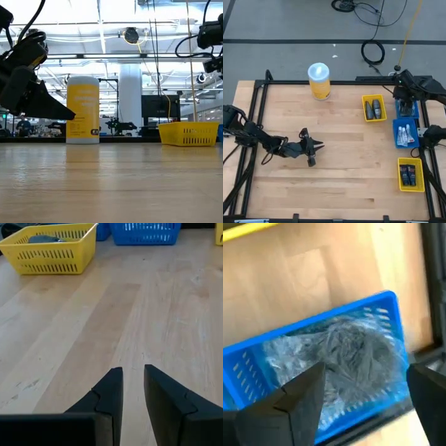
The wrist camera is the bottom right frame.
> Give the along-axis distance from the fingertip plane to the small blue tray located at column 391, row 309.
Approx. 8.6 cm.
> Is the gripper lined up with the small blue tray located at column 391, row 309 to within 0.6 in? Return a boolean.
False
